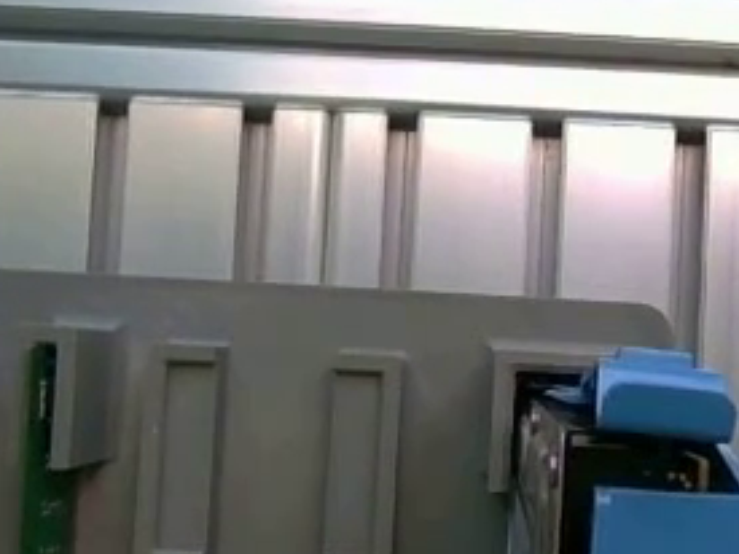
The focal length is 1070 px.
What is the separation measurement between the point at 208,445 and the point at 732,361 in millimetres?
140

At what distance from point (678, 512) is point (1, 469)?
0.22 m

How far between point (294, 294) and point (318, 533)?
6.3 cm

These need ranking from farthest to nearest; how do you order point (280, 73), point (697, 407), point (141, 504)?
point (280, 73) → point (141, 504) → point (697, 407)

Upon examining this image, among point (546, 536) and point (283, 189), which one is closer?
point (546, 536)

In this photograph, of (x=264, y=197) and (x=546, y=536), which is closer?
(x=546, y=536)

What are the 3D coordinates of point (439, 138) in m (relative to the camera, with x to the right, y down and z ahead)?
(0.020, -0.038, 0.293)

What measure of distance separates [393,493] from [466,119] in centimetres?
10.2

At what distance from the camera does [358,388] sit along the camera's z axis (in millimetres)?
276

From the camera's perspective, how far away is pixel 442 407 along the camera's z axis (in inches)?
10.99

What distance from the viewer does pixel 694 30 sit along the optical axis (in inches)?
11.22

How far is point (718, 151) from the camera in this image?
0.28 m

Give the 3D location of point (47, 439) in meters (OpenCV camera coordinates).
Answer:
(-0.077, 0.040, 0.271)

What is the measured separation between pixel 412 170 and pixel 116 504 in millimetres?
118

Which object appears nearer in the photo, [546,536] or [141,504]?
[546,536]

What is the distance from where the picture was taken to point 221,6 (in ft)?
0.99

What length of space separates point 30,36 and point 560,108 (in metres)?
0.15

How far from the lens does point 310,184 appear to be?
0.30 meters

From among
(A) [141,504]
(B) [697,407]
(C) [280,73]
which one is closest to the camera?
(B) [697,407]

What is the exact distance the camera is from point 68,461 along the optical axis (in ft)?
0.88

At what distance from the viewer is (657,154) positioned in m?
0.28

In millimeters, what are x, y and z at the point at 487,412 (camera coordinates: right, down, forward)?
(31, 36, 279)

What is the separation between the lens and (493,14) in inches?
11.52
